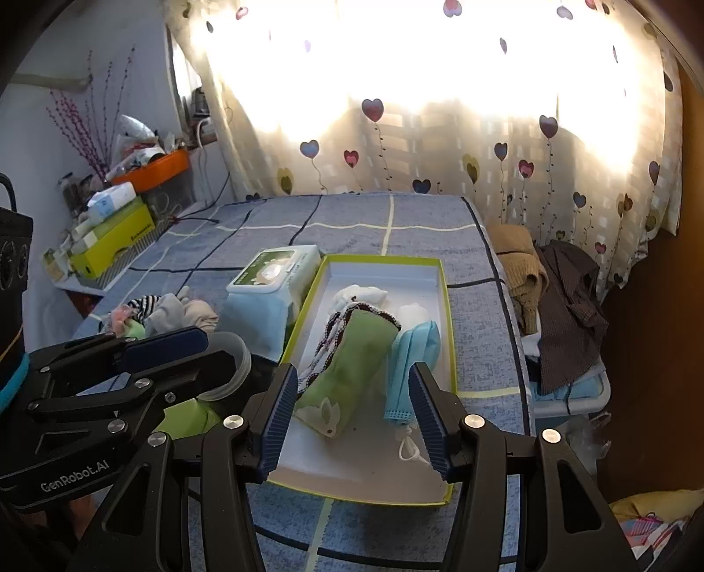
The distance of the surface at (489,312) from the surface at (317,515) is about 271 millimeters.
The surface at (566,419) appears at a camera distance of 495 millimeters.
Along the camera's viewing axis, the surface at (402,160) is 600 millimeters out.
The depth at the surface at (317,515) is 158 millimeters.
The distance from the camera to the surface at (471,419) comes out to 74 millimeters.
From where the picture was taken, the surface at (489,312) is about 285 millimeters away.
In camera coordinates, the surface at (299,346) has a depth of 274 millimeters.
